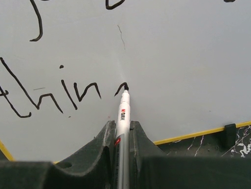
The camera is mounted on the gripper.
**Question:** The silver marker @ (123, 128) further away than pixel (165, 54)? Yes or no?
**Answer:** no

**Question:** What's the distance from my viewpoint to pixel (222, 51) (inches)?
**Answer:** ~8 inches

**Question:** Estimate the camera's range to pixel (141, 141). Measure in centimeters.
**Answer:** ~10 centimeters

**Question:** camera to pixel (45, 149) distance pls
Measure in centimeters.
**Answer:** ~25 centimeters

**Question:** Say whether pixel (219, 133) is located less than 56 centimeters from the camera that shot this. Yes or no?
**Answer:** yes

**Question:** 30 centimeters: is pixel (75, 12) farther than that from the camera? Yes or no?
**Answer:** no

